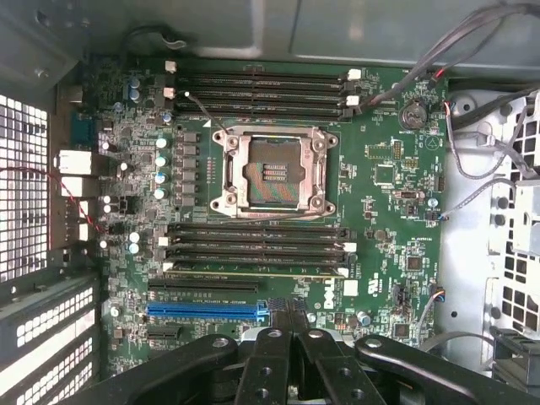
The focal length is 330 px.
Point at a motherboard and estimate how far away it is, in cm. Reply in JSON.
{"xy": [254, 189], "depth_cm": 27.5}
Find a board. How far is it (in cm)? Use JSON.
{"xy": [385, 176], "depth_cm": 28.0}
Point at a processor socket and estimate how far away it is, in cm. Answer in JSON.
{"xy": [274, 164], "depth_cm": 27.5}
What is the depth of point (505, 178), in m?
0.292
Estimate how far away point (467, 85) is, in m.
0.294
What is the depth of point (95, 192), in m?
0.269
